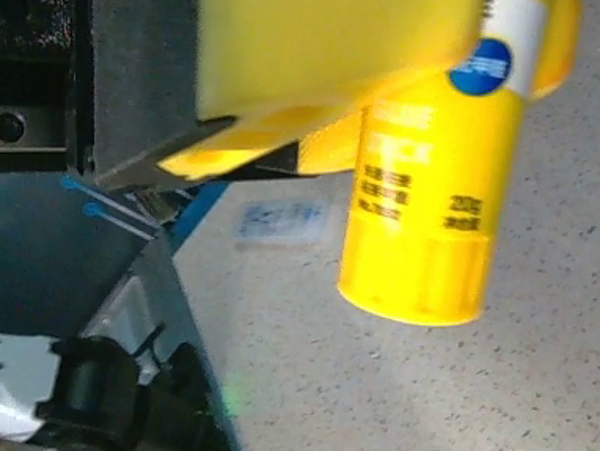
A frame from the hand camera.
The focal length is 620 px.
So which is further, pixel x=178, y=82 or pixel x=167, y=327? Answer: pixel x=167, y=327
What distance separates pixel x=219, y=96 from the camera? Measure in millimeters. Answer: 82
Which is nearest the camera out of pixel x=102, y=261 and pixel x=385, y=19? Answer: pixel x=385, y=19
